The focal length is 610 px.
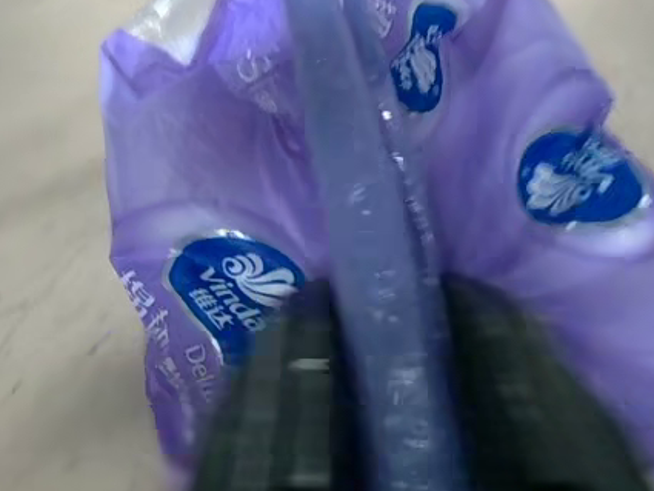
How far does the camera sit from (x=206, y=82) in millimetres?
111

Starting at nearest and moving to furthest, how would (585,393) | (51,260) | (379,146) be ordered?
(585,393)
(379,146)
(51,260)

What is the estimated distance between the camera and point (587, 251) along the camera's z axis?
0.322 feet

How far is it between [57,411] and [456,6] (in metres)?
0.10

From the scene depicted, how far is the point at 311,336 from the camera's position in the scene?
0.08 m

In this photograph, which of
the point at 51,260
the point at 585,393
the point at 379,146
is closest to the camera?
the point at 585,393

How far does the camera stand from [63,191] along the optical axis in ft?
0.44

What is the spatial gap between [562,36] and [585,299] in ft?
0.19

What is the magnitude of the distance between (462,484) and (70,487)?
64 millimetres

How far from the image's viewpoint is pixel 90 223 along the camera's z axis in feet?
0.42

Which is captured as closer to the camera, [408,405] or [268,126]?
[408,405]

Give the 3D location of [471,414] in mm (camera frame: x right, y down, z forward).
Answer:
(17, 20, 71)

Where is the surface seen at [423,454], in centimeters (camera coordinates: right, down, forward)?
(1.1, 2.5, 7.2)

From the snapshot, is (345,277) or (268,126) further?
(268,126)

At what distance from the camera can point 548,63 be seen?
0.368 ft

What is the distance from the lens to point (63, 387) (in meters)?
0.11

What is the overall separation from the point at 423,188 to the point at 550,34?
0.162ft

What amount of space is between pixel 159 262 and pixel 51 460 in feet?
0.12

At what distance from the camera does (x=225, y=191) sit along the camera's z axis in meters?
0.10

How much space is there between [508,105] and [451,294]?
45mm

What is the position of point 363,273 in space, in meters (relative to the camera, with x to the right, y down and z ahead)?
(0.005, 0.004, 0.083)

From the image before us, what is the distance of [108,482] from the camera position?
0.10 metres

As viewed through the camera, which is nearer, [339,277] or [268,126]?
[339,277]
